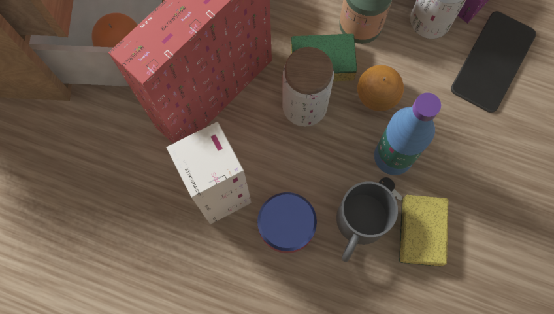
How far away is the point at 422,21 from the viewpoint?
967 mm

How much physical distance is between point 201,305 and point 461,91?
20.02 inches

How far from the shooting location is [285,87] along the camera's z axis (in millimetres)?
861

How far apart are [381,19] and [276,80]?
18.4cm

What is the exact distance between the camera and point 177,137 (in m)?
0.905

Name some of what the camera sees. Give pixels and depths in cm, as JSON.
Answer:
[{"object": "key", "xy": [391, 186], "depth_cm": 94.2}, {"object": "jar", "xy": [306, 86], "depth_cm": 82.8}, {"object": "can", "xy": [287, 222], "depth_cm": 89.7}, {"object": "mug", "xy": [366, 214], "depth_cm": 93.1}]

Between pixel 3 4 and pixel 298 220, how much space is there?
0.470 metres

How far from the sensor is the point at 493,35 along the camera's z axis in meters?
0.999

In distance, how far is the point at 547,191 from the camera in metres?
0.942

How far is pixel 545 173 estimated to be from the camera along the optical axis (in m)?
0.950

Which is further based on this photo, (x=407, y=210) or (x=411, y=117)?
(x=407, y=210)

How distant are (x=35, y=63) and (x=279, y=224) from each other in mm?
398

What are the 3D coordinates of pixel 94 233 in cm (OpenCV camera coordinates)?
(-26.9, 11.3, 93.0)

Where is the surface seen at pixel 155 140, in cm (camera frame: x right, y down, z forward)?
(-18.7, -2.5, 96.6)

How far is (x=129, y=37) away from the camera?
2.325ft

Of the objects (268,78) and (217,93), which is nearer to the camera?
(217,93)

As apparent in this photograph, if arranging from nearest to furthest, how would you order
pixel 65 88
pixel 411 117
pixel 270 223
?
pixel 411 117
pixel 270 223
pixel 65 88

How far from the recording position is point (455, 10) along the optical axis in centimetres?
91.8
